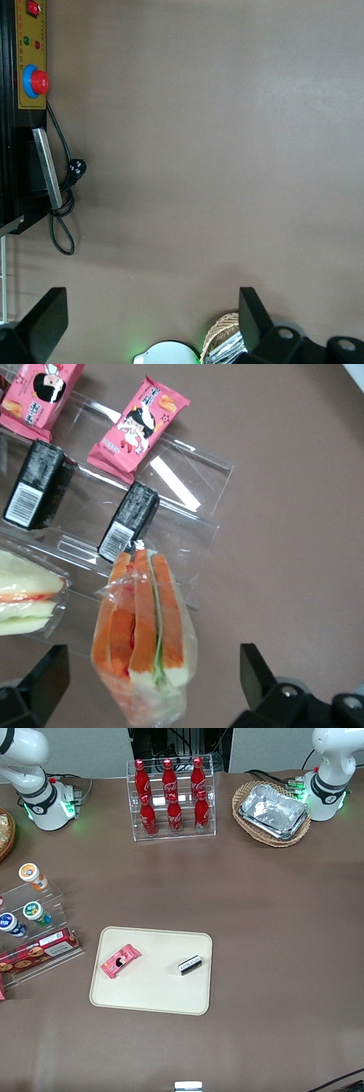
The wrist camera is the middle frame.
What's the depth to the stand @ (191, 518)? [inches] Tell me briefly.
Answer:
The stand @ (191, 518) has a depth from the camera of 15.8 inches.
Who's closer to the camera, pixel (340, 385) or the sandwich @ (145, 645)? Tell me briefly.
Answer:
Of pixel (340, 385) and the sandwich @ (145, 645), the camera is closer to the sandwich @ (145, 645).
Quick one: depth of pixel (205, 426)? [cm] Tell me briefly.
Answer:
The estimated depth of pixel (205, 426) from the camera is 39.6 centimeters.
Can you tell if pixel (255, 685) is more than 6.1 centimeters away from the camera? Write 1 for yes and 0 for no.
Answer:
1
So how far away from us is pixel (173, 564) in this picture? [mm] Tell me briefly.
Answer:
Pixel (173, 564) is at a depth of 403 millimeters.
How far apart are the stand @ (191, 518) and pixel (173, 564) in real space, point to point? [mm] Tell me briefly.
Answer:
The estimated distance from pixel (173, 564) to the stand @ (191, 518) is 67 millimeters.
